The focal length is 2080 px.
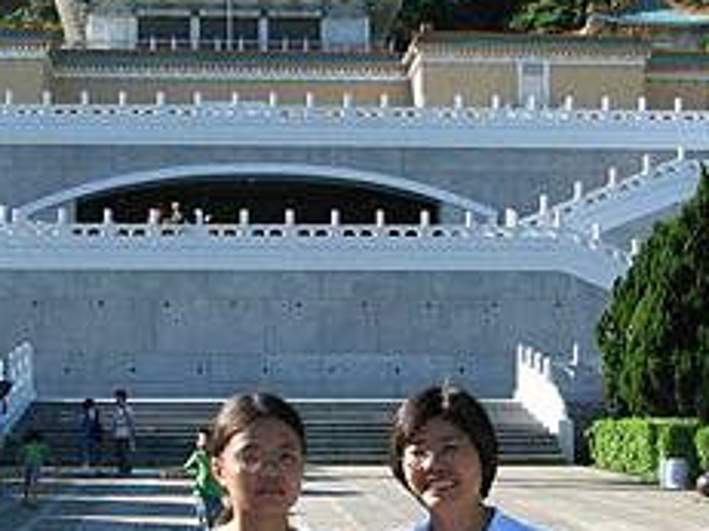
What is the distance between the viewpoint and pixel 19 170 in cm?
4835

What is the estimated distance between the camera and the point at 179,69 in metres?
53.3

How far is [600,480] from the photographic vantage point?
97.1 feet

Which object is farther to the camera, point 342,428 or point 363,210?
point 363,210

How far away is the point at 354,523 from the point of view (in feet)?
67.5

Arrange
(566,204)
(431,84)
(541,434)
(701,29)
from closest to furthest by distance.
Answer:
(541,434)
(566,204)
(431,84)
(701,29)

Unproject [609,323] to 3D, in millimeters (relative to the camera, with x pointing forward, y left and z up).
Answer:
(33705, -4138, -947)

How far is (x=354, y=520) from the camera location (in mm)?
21018

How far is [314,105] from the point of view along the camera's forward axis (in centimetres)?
5149

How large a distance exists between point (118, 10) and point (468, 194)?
15564 mm

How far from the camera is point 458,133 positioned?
4864cm

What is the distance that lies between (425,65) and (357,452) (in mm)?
19234

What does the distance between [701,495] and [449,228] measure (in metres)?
17.2

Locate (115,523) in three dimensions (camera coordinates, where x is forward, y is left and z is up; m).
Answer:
(20.97, 2.41, -2.60)

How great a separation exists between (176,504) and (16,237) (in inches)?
732

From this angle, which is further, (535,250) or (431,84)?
(431,84)

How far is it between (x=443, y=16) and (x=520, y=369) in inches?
1463

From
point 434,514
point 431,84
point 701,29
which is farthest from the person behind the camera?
point 701,29

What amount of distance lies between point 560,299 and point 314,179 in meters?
9.54

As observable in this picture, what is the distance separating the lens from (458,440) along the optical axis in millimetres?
4155

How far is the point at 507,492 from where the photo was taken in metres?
26.4

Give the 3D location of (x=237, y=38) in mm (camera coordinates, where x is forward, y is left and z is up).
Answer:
(60211, 3367, 6561)

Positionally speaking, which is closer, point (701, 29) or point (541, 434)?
point (541, 434)
